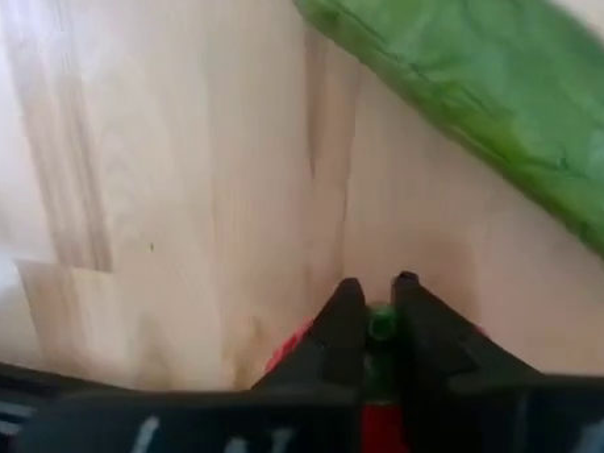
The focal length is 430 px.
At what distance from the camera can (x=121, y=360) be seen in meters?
0.208

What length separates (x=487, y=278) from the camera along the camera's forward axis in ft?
0.474

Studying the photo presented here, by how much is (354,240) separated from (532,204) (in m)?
0.059

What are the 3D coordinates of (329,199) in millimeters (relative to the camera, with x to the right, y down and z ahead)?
(10, -9, 148)

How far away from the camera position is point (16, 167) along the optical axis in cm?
17.7

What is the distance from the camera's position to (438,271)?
0.148 meters

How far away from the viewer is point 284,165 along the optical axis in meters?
0.147

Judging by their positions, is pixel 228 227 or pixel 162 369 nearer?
pixel 228 227

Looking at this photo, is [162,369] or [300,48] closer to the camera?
[300,48]

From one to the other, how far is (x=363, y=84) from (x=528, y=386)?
0.107 metres

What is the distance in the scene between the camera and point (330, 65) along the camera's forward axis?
0.130 m

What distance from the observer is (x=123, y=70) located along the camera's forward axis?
5.84 inches

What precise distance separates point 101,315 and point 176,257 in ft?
0.178

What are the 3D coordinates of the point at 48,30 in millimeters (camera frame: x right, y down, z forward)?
(-85, -66, 149)

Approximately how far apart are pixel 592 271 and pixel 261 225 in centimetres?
11.5

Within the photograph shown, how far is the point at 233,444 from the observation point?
37 mm

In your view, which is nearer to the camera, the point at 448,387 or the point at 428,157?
the point at 448,387
